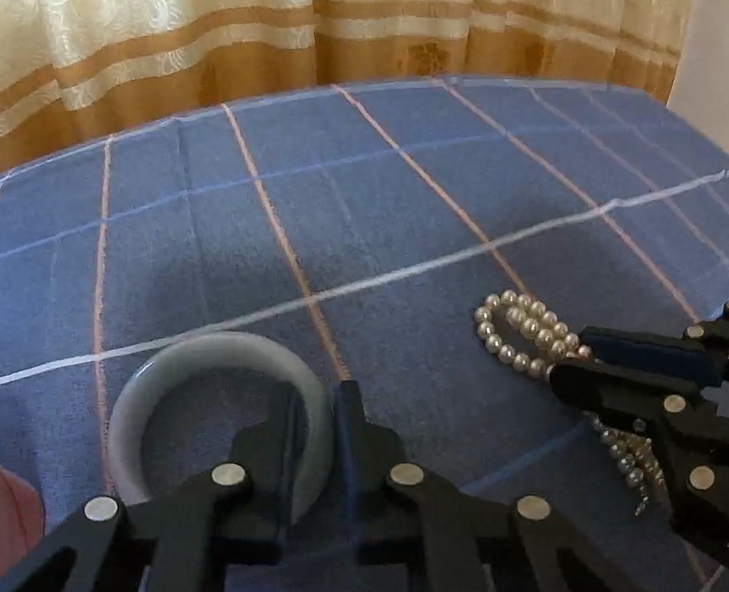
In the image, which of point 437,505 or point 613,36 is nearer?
point 437,505

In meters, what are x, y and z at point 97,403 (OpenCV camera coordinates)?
(-0.096, 0.040, 0.126)

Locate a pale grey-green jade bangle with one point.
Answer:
[198, 361]

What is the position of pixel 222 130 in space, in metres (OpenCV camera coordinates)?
(-0.093, -0.112, 0.251)

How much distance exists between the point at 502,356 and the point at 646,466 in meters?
0.074

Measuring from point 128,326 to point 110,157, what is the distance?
0.149 meters

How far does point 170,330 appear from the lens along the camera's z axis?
150 mm

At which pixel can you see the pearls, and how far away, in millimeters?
(519, 328), 154 millimeters

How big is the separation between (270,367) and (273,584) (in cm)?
7.0

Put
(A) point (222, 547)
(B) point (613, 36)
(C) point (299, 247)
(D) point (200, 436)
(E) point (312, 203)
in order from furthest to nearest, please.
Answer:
(B) point (613, 36), (E) point (312, 203), (C) point (299, 247), (D) point (200, 436), (A) point (222, 547)

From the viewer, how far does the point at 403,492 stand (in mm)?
75

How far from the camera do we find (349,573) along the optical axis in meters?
0.100

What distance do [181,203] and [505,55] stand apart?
2.792ft

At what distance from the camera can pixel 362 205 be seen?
20.6cm

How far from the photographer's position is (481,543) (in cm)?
6.7

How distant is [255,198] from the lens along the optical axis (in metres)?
0.206

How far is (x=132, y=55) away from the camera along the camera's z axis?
0.437m

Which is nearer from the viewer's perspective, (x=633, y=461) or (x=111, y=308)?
(x=633, y=461)

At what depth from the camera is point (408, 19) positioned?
22.77 inches
